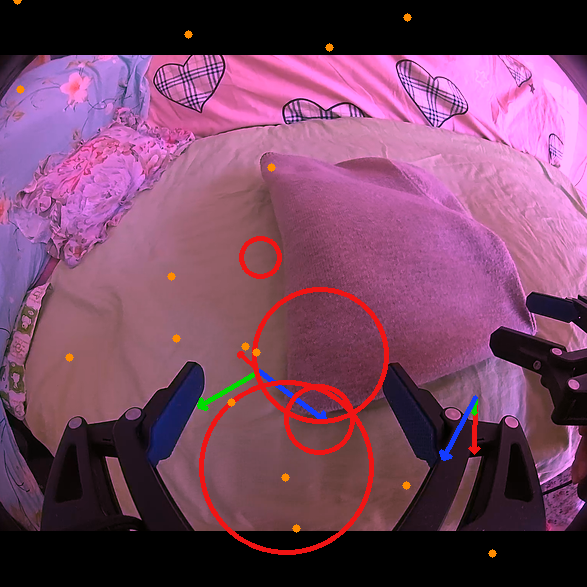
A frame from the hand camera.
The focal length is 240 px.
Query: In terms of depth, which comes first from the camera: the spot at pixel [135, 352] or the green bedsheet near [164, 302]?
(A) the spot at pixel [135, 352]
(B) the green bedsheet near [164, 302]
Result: A
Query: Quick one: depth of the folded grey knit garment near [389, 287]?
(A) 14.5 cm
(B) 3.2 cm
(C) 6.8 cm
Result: A
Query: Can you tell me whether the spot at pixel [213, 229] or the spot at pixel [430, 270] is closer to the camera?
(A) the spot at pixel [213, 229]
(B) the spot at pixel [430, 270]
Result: B
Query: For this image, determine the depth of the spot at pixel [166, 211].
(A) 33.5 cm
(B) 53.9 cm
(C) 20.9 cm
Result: A
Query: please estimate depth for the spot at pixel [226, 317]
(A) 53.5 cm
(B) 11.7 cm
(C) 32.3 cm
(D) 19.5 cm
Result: D
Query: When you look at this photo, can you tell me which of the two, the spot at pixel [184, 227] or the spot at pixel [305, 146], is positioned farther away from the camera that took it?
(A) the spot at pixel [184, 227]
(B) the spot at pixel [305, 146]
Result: B
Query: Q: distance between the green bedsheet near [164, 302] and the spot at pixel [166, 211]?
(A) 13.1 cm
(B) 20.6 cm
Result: B
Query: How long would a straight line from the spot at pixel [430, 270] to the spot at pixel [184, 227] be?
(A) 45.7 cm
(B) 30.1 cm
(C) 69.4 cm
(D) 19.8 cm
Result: B
